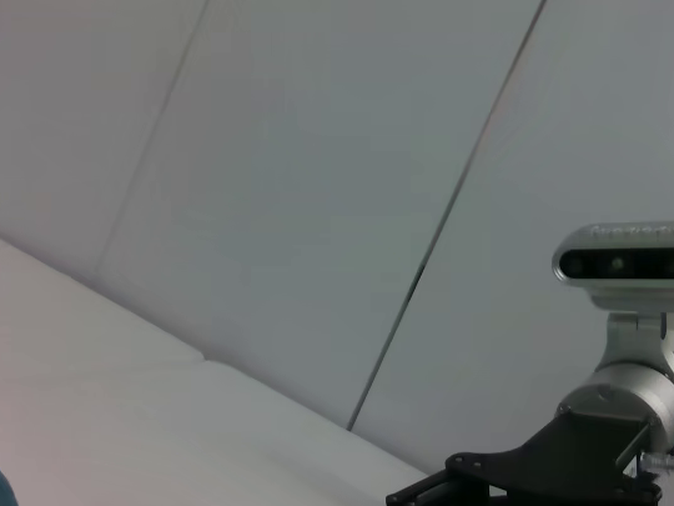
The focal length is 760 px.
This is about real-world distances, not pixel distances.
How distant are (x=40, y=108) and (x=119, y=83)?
0.402 ft

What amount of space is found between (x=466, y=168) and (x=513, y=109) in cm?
8.0

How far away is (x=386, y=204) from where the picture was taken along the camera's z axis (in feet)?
2.854

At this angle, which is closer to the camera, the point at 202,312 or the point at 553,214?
the point at 553,214

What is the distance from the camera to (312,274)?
0.892m

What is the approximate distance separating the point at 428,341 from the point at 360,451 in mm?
142

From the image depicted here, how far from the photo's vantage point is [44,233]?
3.309ft

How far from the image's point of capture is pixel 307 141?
0.905 meters

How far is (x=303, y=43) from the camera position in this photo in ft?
3.003

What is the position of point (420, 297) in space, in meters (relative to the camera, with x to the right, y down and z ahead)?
(0.093, 0.050, 0.851)

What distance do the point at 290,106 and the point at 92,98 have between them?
27.8cm

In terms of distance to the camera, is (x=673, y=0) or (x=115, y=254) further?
(x=115, y=254)

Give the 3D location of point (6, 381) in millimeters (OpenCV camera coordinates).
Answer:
(-257, 100, 591)

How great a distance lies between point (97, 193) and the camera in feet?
3.241

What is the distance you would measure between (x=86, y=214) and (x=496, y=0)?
1.866 feet

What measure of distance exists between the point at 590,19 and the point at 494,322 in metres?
0.337

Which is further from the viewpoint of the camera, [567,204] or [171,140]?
[171,140]

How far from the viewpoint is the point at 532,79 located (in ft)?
2.726

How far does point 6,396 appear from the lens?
0.567 m

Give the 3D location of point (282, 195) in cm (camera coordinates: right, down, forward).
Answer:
(-6.5, -6.9, 91.0)

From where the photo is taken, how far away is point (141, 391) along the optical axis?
69.3 cm
